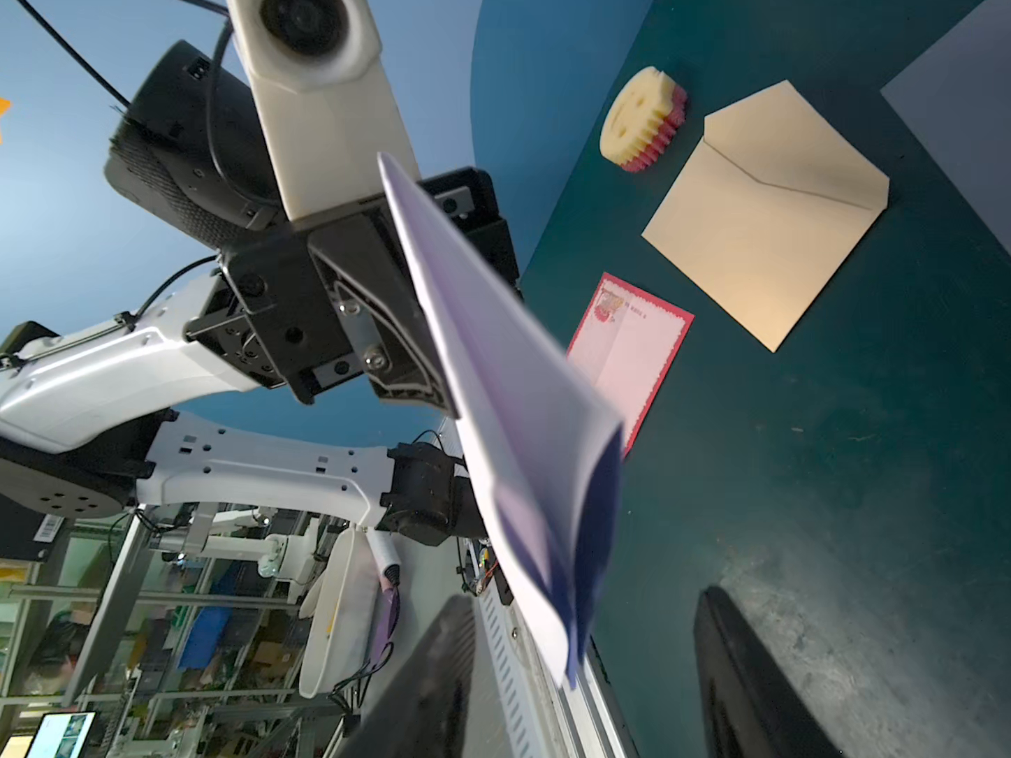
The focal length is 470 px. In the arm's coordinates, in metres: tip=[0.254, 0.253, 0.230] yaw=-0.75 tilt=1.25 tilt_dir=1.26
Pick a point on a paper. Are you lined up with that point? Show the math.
Paper: pixel (631, 330)
Where the gripper would land if it went straight down: (571, 624)
Offset right in the image ≈ -0.179 m (as if seen from straight overhead; perspective puts the point's pixel right of the landing spot)
Offset up in the image ≈ 0.267 m
Image right, in the arm's axes = (cos(yaw), sin(yaw)) = (cos(-0.75), sin(-0.75)) = (0.732, -0.682)
Image up, in the arm's axes = (-sin(yaw), cos(yaw)) = (0.682, 0.732)
Move = offset right · image right + offset up · image up = -0.179 · (0.732, -0.682) + 0.267 · (0.682, 0.732) = (0.051, 0.318) m
Target = tip + move = (0.254, 0.253) + (0.051, 0.318) = (0.305, 0.571) m
Distance to move = √(0.051² + 0.318²) = 0.322 m
Lined up (within 0.02 m)? 0.322 ≥ 0.02, so no
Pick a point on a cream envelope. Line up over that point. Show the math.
Cream envelope: pixel (775, 198)
Where the gripper would land if it went straight down: (571, 624)
Offset right in the image ≈ -0.013 m (as if seen from straight overhead; perspective puts the point's pixel right of the landing spot)
Offset up in the image ≈ 0.290 m
Image right, in the arm's axes = (cos(yaw), sin(yaw)) = (cos(-0.75), sin(-0.75)) = (0.732, -0.682)
Image up, in the arm's axes = (-sin(yaw), cos(yaw)) = (0.682, 0.732)
Move = offset right · image right + offset up · image up = -0.013 · (0.732, -0.682) + 0.290 · (0.682, 0.732) = (0.188, 0.221) m
Target = tip + move = (0.254, 0.253) + (0.188, 0.221) = (0.442, 0.474) m
Distance to move = √(0.188² + 0.221²) = 0.290 m
Lined up to begin with (within 0.02 m)? 0.290 ≥ 0.02, so no
